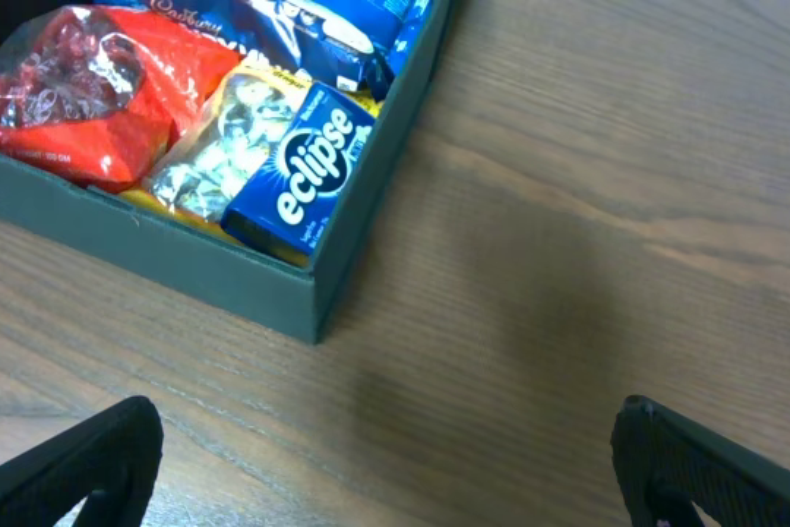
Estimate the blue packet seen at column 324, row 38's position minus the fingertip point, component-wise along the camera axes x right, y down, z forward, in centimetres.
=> -2.5, -13.3, 11.5
